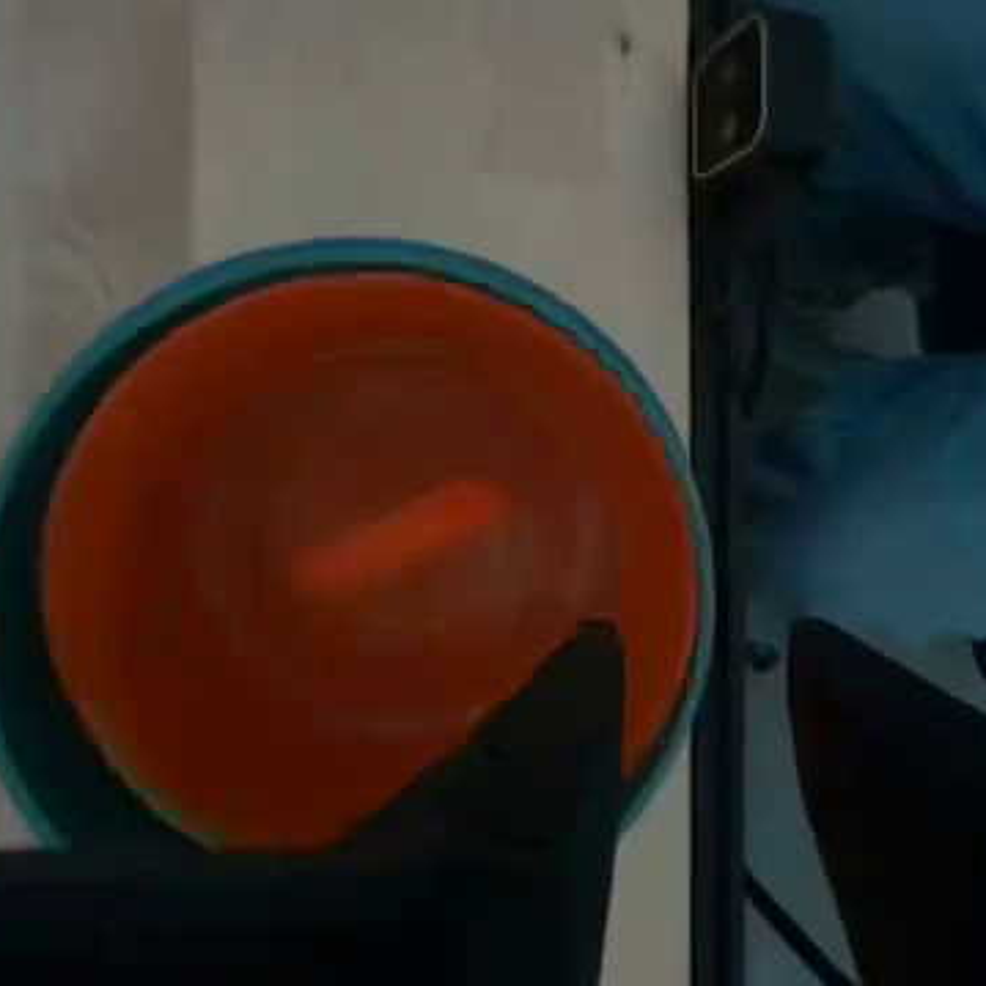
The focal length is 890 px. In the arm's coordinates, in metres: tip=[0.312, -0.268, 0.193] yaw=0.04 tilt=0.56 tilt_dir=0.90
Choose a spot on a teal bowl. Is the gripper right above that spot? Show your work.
Teal bowl: at (4, 520)
Going straight down, the gripper lands at: (441, 596)
Gap right in the picture ≈ -0.099 m
Gap up in the picture ≈ 0.020 m
Picture right, in the arm's axes = (cos(yaw), sin(yaw)) = (cos(0.04), sin(0.04)) = (0.999, 0.040)
Picture up, in the arm's axes = (-sin(yaw), cos(yaw)) = (-0.040, 0.999)
Move = gap right × picture right + gap up × picture up = -0.099 × (0.999, 0.040) + 0.020 × (-0.040, 0.999) = (-0.100, 0.016) m
Goal = tip + move = (0.312, -0.268) + (-0.100, 0.016) = (0.212, -0.252) m
Length of the move = √((-0.100)² + 0.016²) = 0.101 m
Lined up (within 0.02 m)? 0.101 ≥ 0.02, so no
